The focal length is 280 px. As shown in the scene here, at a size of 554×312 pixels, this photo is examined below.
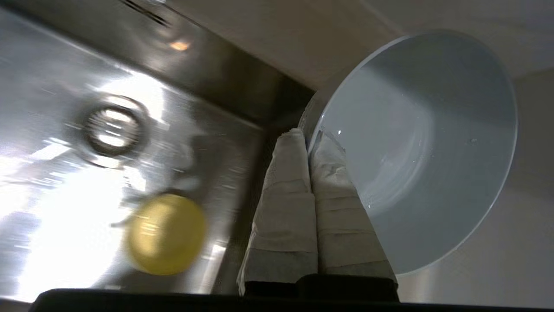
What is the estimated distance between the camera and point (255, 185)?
20.69 inches

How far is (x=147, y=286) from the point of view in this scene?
450 millimetres

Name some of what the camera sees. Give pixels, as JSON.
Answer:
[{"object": "white bowl", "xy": [428, 147]}]
